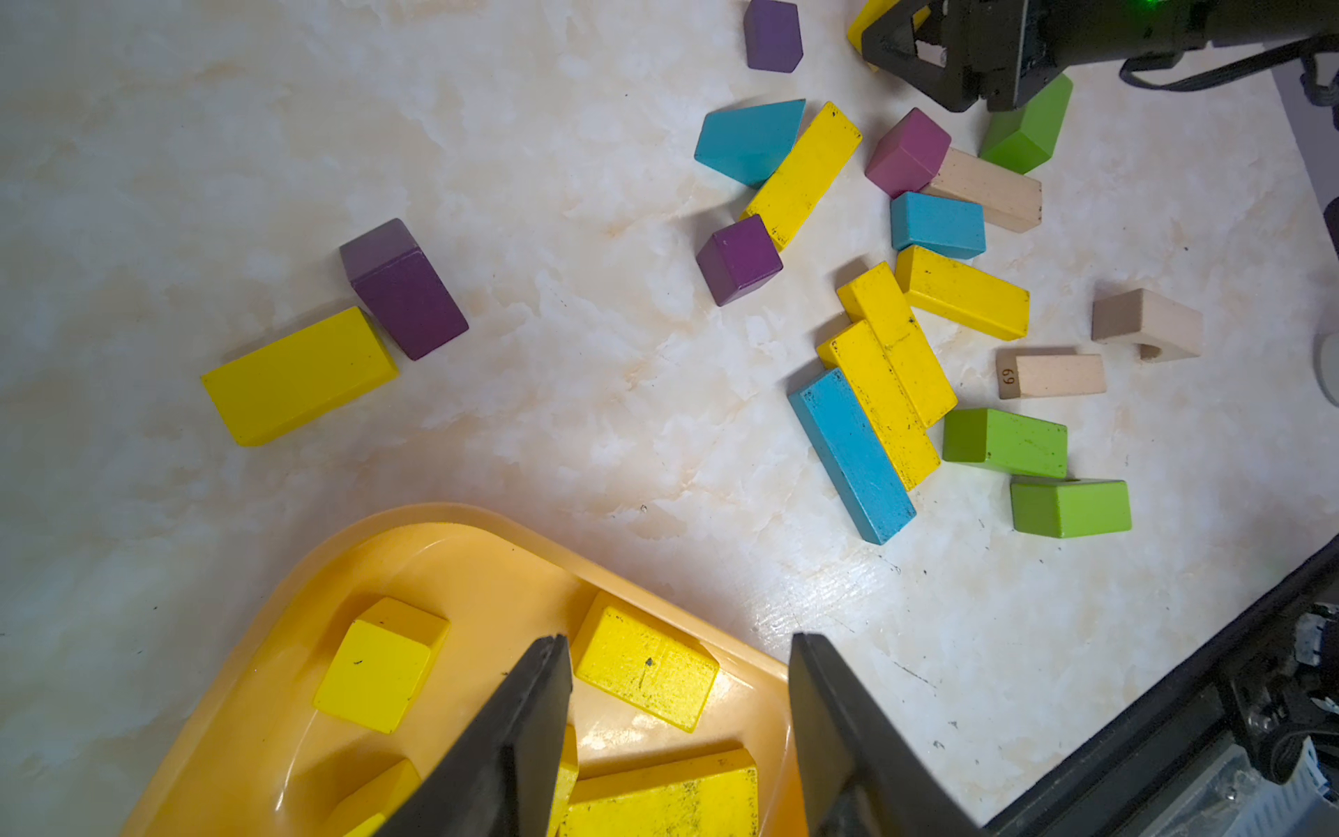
<question>Between the claim that the dark purple block @ (736, 259) is further left than the longer yellow bar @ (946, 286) and the claim that the longer yellow bar is further left than the dark purple block @ (736, 259), which is correct, the first claim or the second claim?</question>
<answer>The first claim</answer>
<question>Which half of the photo would a careless crop have to discard to lose the longer yellow bar, left or right?</question>
<answer>Right</answer>
